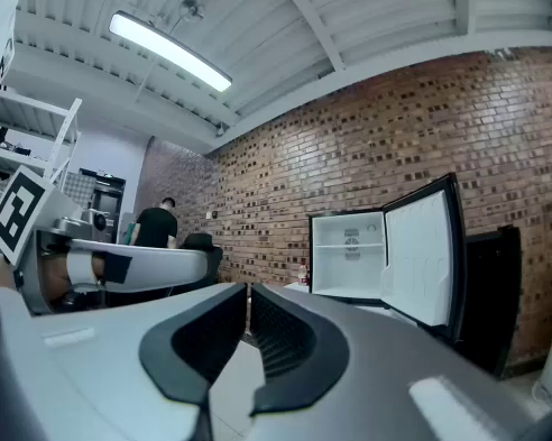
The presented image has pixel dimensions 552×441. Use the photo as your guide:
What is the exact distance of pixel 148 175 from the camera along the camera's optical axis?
4.608m

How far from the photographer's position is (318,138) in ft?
4.606

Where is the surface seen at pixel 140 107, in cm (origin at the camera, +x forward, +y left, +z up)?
(141.5, 166.0, 140.4)

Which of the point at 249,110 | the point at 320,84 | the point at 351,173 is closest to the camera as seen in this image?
the point at 351,173

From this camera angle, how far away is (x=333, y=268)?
1046mm

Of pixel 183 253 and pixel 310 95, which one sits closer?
pixel 183 253

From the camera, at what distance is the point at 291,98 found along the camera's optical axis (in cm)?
161.7

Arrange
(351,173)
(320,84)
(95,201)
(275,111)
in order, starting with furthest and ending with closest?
(95,201) → (275,111) → (320,84) → (351,173)

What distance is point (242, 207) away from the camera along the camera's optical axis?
182.7 cm

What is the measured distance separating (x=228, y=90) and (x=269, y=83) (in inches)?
21.20

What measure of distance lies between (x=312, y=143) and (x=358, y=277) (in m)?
1.143

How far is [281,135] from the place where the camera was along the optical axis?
164.1 cm

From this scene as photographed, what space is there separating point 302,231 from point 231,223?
34.44 inches

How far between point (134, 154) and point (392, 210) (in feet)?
22.534

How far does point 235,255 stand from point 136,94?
221.9 centimetres

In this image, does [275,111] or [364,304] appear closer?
[364,304]

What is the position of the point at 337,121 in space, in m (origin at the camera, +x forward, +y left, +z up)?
(1.311, -0.557, 0.841)

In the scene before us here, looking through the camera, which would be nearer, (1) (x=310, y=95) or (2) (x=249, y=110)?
(1) (x=310, y=95)

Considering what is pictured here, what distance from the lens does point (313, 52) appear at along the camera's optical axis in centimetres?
125.3

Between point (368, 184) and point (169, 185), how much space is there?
3.645m

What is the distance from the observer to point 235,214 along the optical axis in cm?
188.2

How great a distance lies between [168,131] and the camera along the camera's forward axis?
6.148 feet

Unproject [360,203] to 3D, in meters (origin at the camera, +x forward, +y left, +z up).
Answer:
(1.175, -0.611, 0.111)
